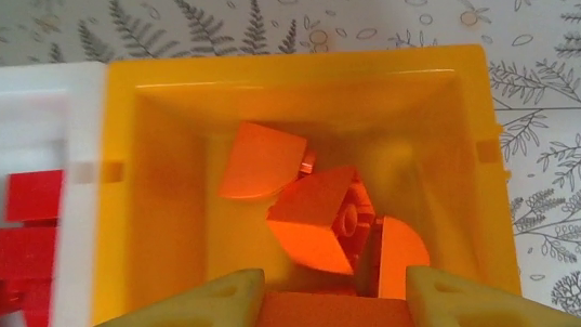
In the photo, the red lego @ [34, 195] appears, relative to the orange-yellow bin @ [406, 116], more to the left.
Left/right direction to push the red lego @ [34, 195] to the orange lego @ [321, 214]: right.
Toward the red lego @ [34, 195], the orange-yellow bin @ [406, 116] must move in the image in this vertical direction: down.
For the orange lego @ [321, 214] versus the orange-yellow bin @ [406, 116] in the camera frame, the vertical direction is down.
